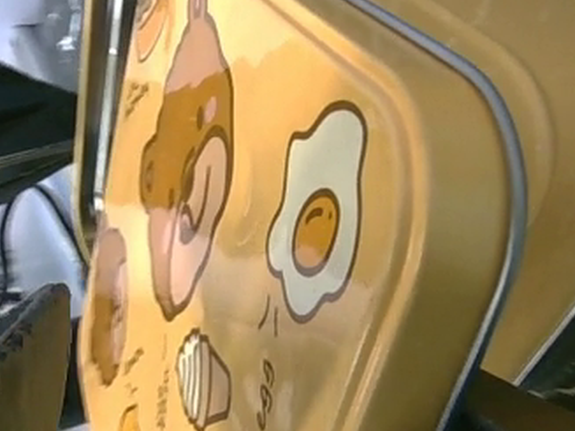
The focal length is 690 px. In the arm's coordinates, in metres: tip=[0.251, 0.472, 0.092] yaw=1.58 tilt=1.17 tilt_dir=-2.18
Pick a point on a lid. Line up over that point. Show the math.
Lid: at (338, 245)
Where the gripper would land: (195, 306)
Gap right in the image ≈ 0.051 m
Gap up in the image ≈ 0.031 m
Image right, in the arm's axes = (cos(yaw), sin(yaw)) = (cos(1.58), sin(1.58)) = (-0.009, 1.000)
Image up, in the arm's axes = (-sin(yaw), cos(yaw)) = (-1.000, -0.009)
Move = gap right × image right + gap up × image up = 0.051 × (-0.009, 1.000) + 0.031 × (-1.000, -0.009) = (-0.031, 0.051) m
Goal = tip + move = (0.251, 0.472) + (-0.031, 0.051) = (0.220, 0.523) m
Distance to move = √((-0.031)² + 0.051²) = 0.060 m
Lined up before moving (within 0.02 m)? 0.060 ≥ 0.02, so no
